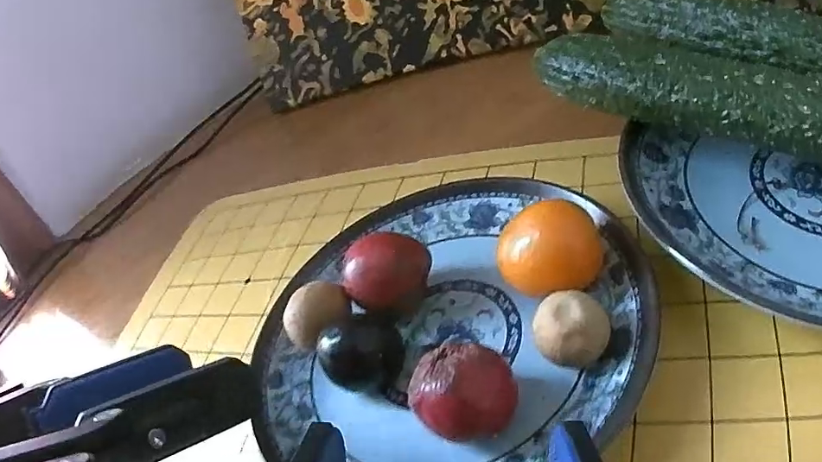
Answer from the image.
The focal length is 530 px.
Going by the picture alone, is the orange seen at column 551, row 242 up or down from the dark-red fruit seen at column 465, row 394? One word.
up
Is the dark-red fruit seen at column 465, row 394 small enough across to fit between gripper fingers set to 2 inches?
yes
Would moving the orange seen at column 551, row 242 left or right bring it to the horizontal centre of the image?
left
